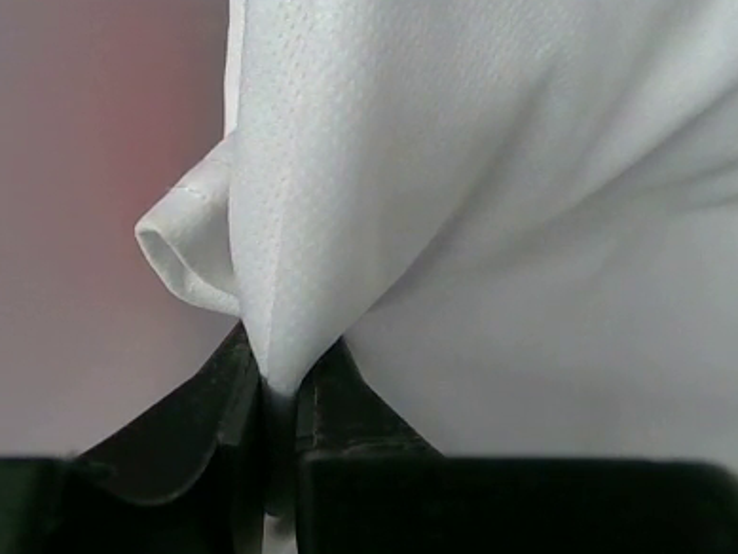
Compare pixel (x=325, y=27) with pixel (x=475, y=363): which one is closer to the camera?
pixel (x=325, y=27)
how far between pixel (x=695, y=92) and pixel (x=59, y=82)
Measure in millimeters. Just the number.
296
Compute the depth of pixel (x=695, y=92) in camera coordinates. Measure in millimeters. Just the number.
171
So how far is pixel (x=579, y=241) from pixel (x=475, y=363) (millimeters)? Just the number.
39
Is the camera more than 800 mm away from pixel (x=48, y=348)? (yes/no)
No
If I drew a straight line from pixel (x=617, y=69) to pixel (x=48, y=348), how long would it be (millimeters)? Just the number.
323
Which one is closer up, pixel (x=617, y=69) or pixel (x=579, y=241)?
pixel (x=617, y=69)
